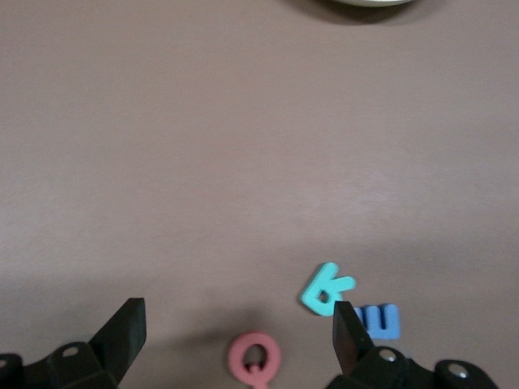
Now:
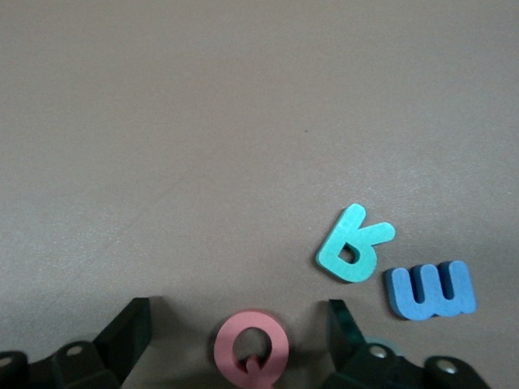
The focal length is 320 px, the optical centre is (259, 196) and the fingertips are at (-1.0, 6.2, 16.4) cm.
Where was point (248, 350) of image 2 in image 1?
[252, 359]
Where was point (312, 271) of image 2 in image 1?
[297, 307]
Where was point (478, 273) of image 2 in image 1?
[403, 313]
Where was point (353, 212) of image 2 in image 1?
[328, 268]
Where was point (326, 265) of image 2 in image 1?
[307, 303]
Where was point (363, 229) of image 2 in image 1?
[335, 280]
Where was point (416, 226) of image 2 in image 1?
[368, 280]
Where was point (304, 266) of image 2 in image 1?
[292, 303]
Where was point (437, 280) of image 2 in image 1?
[378, 316]
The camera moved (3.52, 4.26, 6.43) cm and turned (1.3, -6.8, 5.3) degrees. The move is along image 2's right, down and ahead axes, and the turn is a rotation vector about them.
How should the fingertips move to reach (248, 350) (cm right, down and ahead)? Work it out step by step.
Match in image 1: (252, 359)
Lens distortion: small
With the camera's turn undone = (252, 359) rotated by (-1.3, 6.8, -5.3) degrees = (306, 368)
Shift in x = 306 - 248 = 58 px
Pixels from centre = 306 - 259 = 47 px
Depth = (focal length × move right - pixels from centre × move ahead) / shift = (320 × 3.52 - 47 × 6.43) / 58 = (1126.4 - 302.21) / 58 = 824.19 / 58 = 14.2 cm
Right of the camera = (x - centre x) × depth / focal length = (248 - 259) × 14.2 / 320 = -0.5 cm
Down from the camera = (y - centre y) × depth / focal length = (350 - 196) × 14.2 / 320 = 6.8 cm
From the fingertips = (right, down, depth) - fingertips = (-0.5, 6.8, 14.2) - (-1.0, 6.2, 16.4) = (0.5, 0.6, -2.2) cm
Would the fingertips close on that exact spot? yes
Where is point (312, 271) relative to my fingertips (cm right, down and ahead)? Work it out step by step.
Match in image 1: (297, 307)
Lens distortion: small
With the camera's turn undone = (297, 307) rotated by (-1.3, 6.8, -5.3) degrees = (348, 312)
Shift in y = 312 - 271 = 41 px
Pixels from centre = 312 - 196 = 116 px
Depth = (focal length × move down - pixels from centre × move ahead) / shift = (320 × 4.26 - 116 × 6.43) / 41 = (1363.2 - 745.88) / 41 = 617.32 / 41 = 15.1 cm
Right of the camera = (x - centre x) × depth / focal length = (312 - 259) × 15.1 / 320 = 2.5 cm
Down from the camera = (y - centre y) × depth / focal length = (271 - 196) × 15.1 / 320 = 3.5 cm
From the fingertips = (right, down, depth) - fingertips = (2.5, 3.5, 15.1) - (-1.0, 6.2, 16.4) = (3.5, -2.7, -1.3) cm
Would the fingertips close on that exact spot? no
